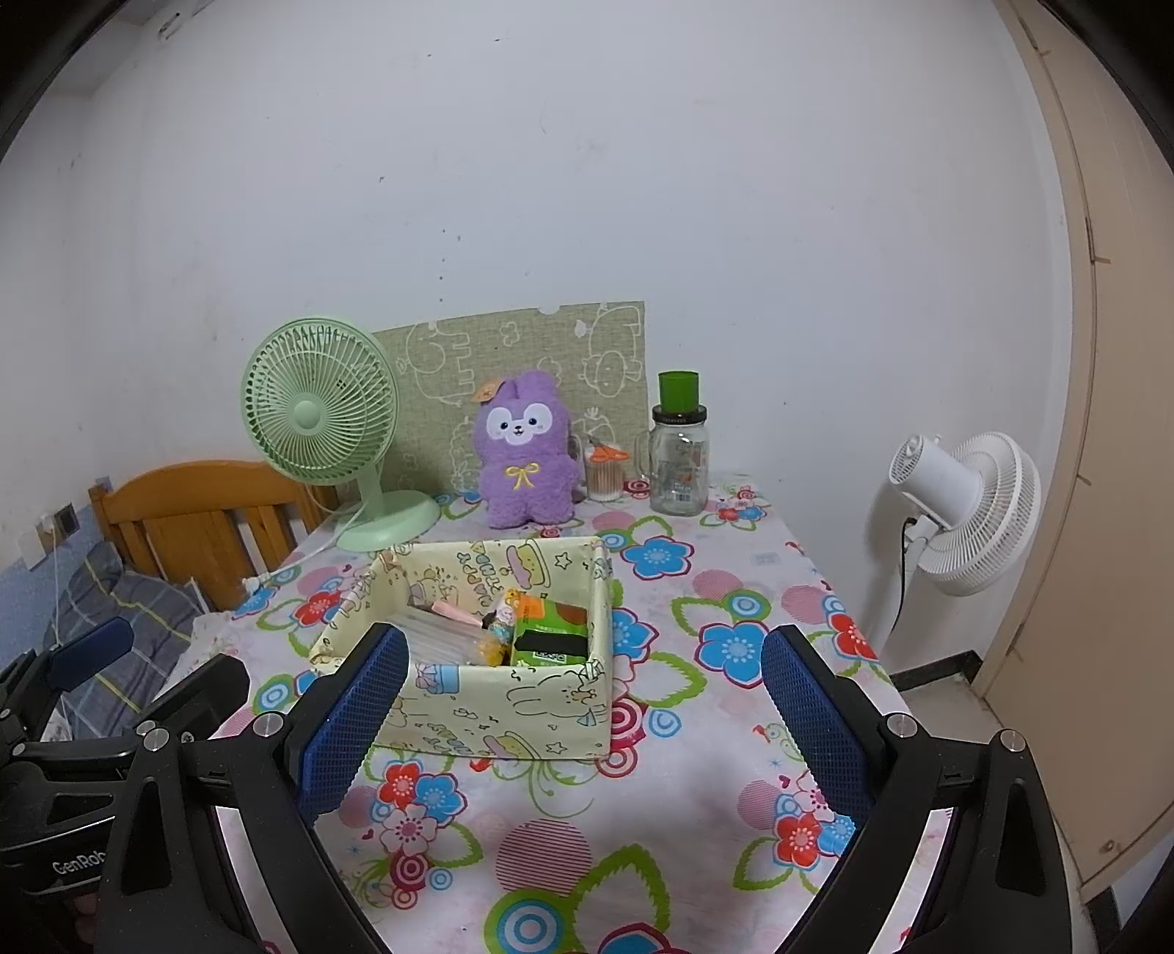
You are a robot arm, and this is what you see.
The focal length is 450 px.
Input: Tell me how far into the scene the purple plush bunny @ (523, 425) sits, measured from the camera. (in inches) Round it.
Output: Roughly 24 inches.
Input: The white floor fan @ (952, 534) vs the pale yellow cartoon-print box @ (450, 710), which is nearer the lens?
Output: The pale yellow cartoon-print box.
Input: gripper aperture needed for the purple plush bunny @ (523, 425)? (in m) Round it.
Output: Just about 0.12 metres.
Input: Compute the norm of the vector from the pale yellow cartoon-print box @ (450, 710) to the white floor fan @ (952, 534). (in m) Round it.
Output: Roughly 0.74 metres in a straight line.
